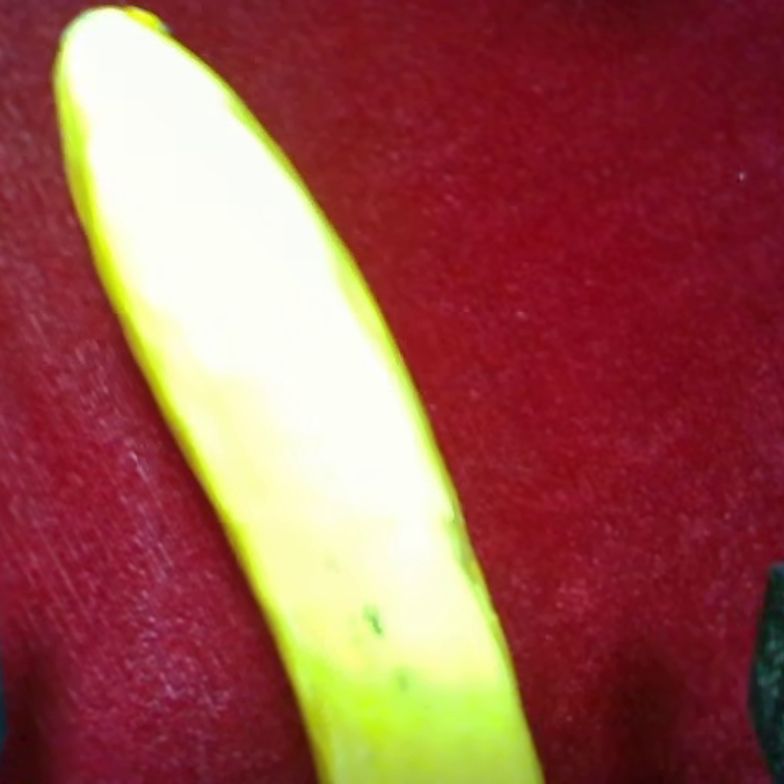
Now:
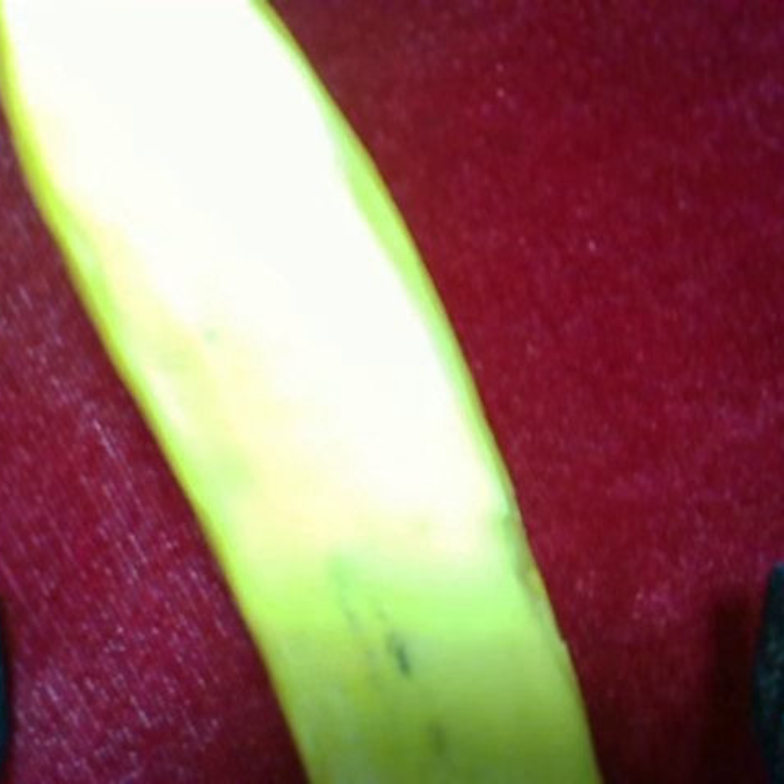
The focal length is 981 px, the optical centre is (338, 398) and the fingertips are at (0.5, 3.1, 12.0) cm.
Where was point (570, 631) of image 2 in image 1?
[506, 615]
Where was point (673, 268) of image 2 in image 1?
[583, 331]
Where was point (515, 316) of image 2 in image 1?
[461, 367]
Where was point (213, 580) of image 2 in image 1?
[225, 579]
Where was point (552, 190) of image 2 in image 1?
[489, 270]
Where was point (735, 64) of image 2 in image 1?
[629, 173]
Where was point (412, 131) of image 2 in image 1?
[381, 227]
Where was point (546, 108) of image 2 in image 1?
[483, 209]
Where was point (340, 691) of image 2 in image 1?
[330, 650]
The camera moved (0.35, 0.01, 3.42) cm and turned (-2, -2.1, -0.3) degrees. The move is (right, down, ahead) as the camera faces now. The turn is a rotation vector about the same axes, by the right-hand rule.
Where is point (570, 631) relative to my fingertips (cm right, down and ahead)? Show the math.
Match in image 1: (506, 615)
Lens distortion: small
Corrected for the turn = (506, 615) rotated by (2, 2.1, 0.3) degrees = (541, 582)
Disparity in y = 582 − 631 = -49 px
Pixels from centre = 582 − 398 = 184 px
Depth = (focal length × move down − pixels from centre × move ahead) ÷ disparity = (981 × 0.01 − 184 × 3.42) ÷ (-49) = (9.81 − 629.28) ÷ (-49) = -619.47 ÷ (-49) = 12.6 cm
Right of the camera = (x − centre x) × depth ÷ focal length = (570 − 338) × 12.6 ÷ 981 = 3.0 cm
Down from the camera = (y − centre y) × depth ÷ focal length = (631 − 398) × 12.6 ÷ 981 = 3.0 cm
From the fingertips = (right, down, depth) − fingertips = (3.0, 3.0, 12.6) − (0.5, 3.1, 12.0) = (2.5, -0.1, 0.6) cm
Is that point where the fingertips would close? maybe
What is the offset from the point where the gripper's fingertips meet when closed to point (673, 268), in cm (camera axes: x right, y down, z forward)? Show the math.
Match in image 1: (583, 331)
Lens distortion: small
Corrected for the turn = (583, 331) rotated by (2, 2.1, 0.3) degrees = (623, 297)
Disparity in x = 623 − 673 = -50 px
Pixels from centre = 623 − 338 = 285 px
Depth = (focal length × move right − pixels from centre × move ahead) ÷ disparity = (981 × 0.35 − 285 × 3.42) ÷ (-50) = (343.35 − 974.7) ÷ (-50) = -631.35 ÷ (-50) = 12.6 cm
Right of the camera = (x − centre x) × depth ÷ focal length = (673 − 338) × 12.6 ÷ 981 = 4.3 cm
Down from the camera = (y − centre y) × depth ÷ focal length = (268 − 398) × 12.6 ÷ 981 = -1.7 cm
From the fingertips = (right, down, depth) − fingertips = (4.3, -1.7, 12.6) − (0.5, 3.1, 12.0) = (3.8, -4.8, 0.6) cm
Is that point where the fingertips would close? no
